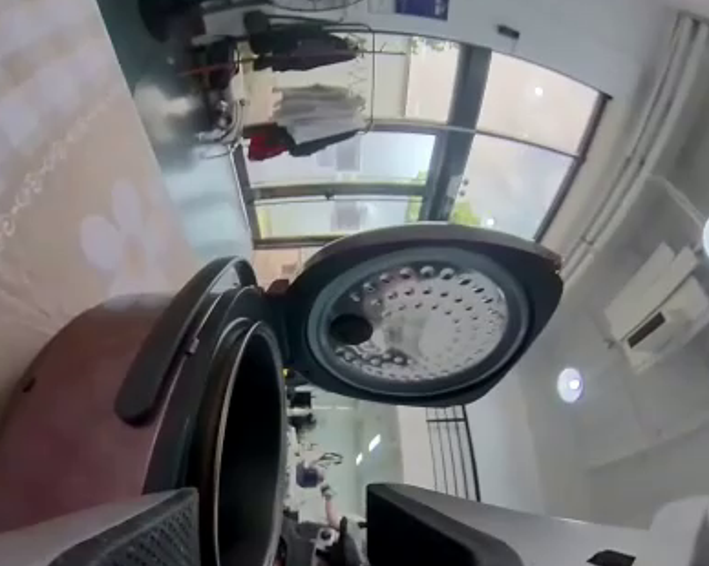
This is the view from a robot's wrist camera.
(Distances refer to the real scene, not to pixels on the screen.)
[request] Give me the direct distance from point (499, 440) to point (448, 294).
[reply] 5.658 m.
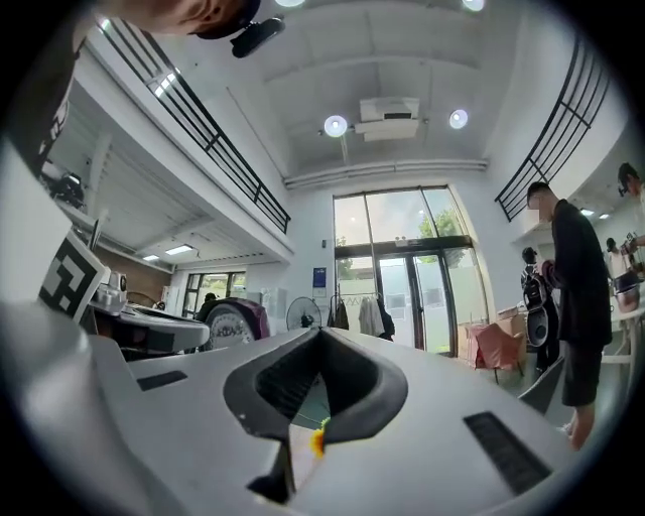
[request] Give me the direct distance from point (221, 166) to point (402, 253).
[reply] 3.956 m.
